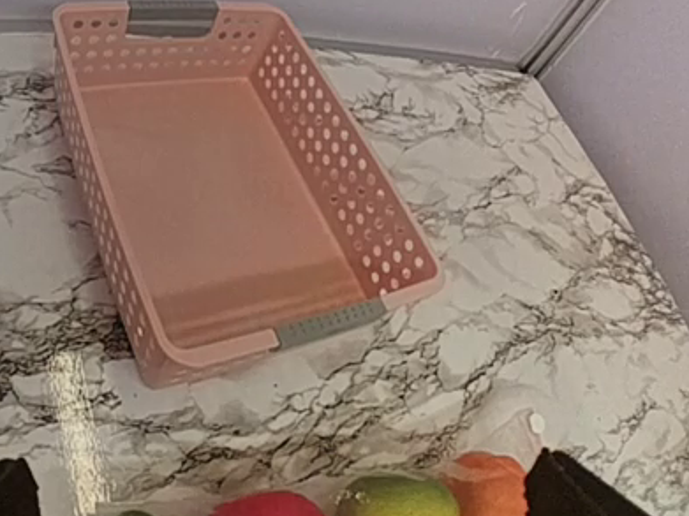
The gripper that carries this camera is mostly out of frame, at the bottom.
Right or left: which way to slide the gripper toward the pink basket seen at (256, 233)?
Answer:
Left.
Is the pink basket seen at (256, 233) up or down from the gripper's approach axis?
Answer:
Down.
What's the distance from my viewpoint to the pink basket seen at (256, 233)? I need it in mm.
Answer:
464 mm.
